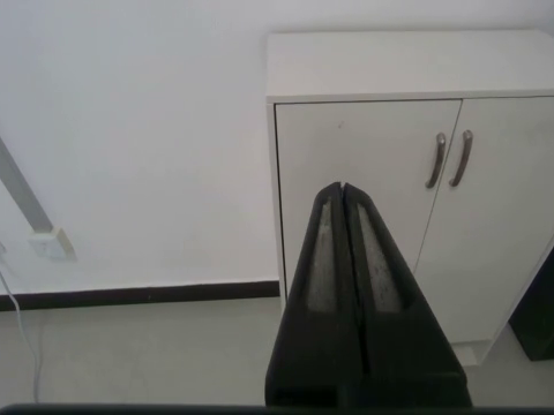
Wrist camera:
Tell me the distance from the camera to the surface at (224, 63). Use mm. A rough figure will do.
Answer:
Roughly 798mm from the viewpoint.
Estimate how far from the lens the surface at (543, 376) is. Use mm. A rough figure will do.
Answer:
It's about 1041mm away.
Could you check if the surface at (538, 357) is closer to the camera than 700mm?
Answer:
no
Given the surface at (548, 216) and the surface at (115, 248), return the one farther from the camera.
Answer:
The surface at (115, 248) is the more distant one.
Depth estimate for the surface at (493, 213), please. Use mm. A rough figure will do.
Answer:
Estimated at 665mm.
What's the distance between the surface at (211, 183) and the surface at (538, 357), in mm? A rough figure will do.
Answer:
My estimate is 1064mm.
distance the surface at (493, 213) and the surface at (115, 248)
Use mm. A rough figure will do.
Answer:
Best guess: 982mm.
